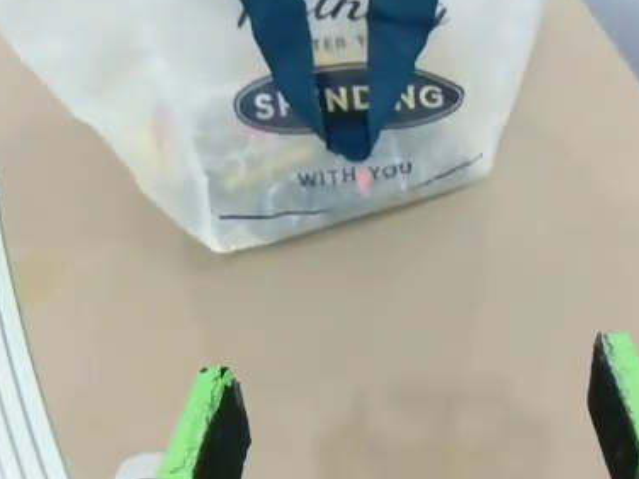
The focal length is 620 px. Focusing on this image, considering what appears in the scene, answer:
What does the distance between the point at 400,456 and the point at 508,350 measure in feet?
0.387

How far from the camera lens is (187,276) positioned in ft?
1.713

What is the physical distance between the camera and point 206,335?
504 millimetres

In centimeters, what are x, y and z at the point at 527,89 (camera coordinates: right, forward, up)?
(18.9, 53.2, 13.6)

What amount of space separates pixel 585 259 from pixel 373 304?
180mm

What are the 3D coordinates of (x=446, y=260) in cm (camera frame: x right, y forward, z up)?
(10.3, 49.7, -1.8)

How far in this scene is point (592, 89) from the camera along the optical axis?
0.524 metres

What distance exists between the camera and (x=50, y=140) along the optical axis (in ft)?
1.921

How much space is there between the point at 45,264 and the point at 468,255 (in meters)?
0.381

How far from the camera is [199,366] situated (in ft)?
1.628

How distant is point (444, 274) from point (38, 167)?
40.4 centimetres

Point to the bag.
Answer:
(298, 9)

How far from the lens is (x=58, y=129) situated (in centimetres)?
58.8

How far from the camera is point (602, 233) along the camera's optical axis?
0.484 meters

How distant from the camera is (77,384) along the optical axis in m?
0.504
